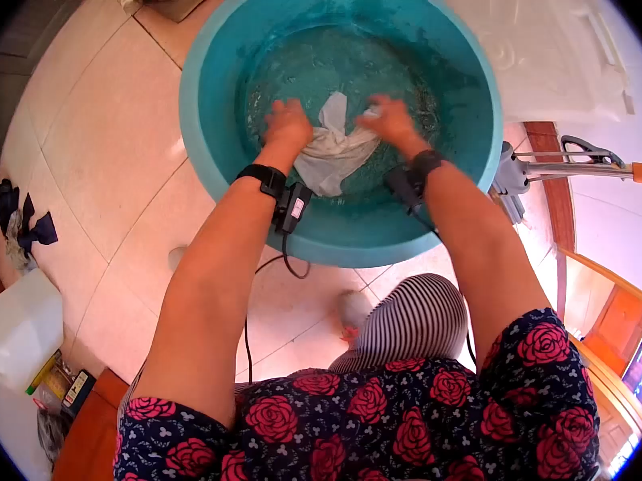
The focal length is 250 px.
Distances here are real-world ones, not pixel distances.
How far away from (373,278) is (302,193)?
351 mm

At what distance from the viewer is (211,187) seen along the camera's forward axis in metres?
0.306

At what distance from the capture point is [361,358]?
0.341 meters

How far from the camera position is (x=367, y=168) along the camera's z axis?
0.488 m

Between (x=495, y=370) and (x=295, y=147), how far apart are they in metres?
0.329

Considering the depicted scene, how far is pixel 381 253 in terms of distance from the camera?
0.369 meters

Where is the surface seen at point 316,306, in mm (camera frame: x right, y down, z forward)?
(-10, 162, 592)

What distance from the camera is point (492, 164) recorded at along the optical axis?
35.0cm

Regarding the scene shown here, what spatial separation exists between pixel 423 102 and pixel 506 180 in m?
0.278

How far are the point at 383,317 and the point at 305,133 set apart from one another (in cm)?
27.5

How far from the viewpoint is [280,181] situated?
0.284 metres

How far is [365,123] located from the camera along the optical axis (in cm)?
43.3

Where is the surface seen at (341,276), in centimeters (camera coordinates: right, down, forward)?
(4.7, 8.5, 57.9)

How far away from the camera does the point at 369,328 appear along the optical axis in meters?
0.328

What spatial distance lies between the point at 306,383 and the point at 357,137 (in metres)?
0.439

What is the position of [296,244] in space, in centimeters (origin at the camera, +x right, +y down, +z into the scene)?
(-3.4, 0.5, 33.8)

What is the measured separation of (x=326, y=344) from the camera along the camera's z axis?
62.3cm
